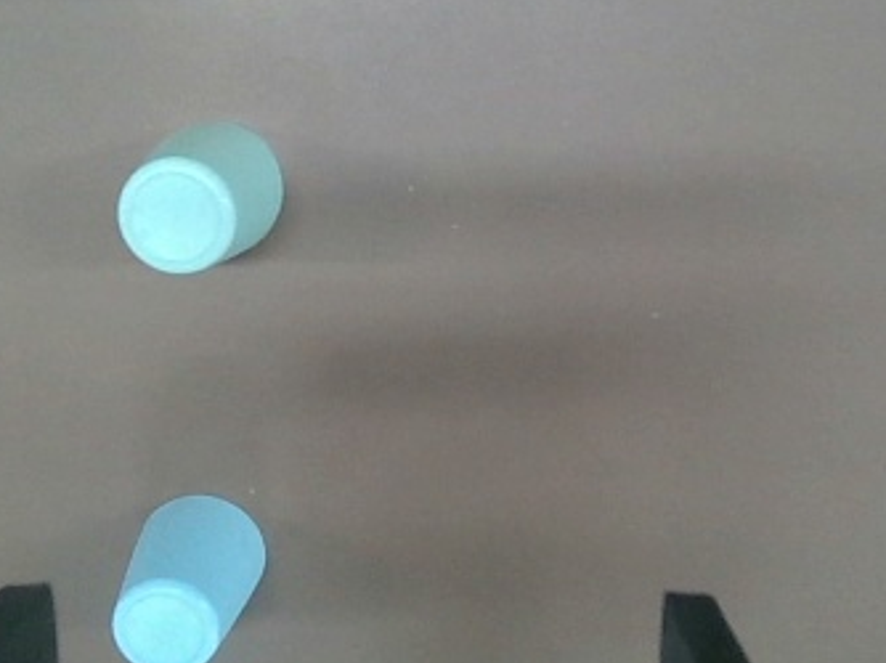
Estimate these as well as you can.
**Question:** For the blue cup located at (x=197, y=568), what's the left/right correction for the gripper (m)? Positive means left.
**Answer:** 0.112

**Question:** How far must I push the gripper forward so the fingertips line up with the blue cup located at (x=197, y=568) (m)?
**Answer:** 0.362

